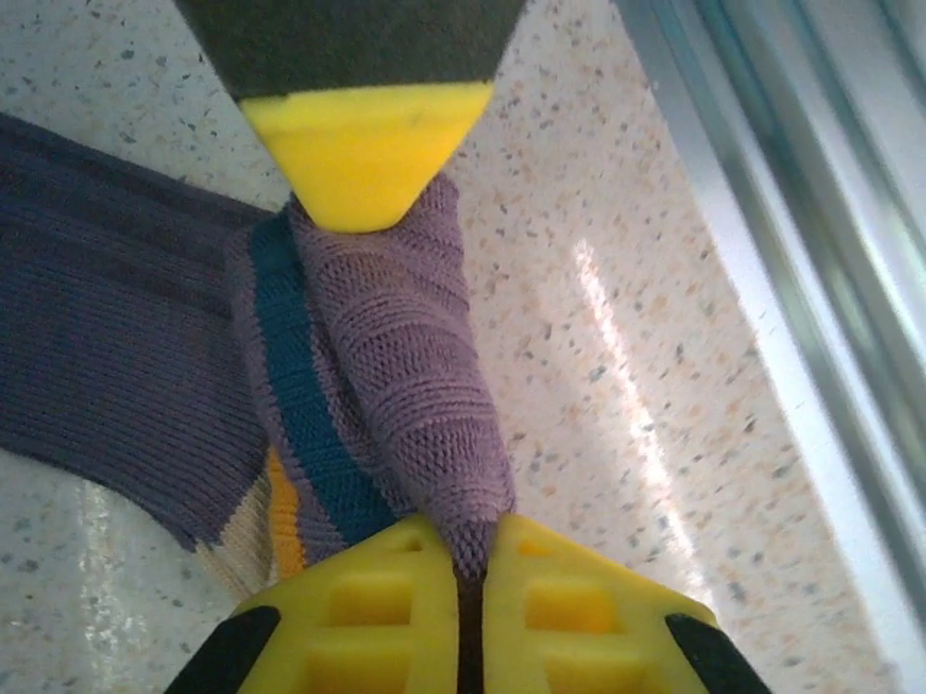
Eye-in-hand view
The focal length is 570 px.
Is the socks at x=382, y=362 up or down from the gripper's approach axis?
Move the gripper up.
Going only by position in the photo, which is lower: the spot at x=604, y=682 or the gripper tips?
In the photo, the spot at x=604, y=682 appears lower than the gripper tips.
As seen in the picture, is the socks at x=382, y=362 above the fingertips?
Yes.
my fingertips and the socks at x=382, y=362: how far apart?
Distance is 35 millimetres.
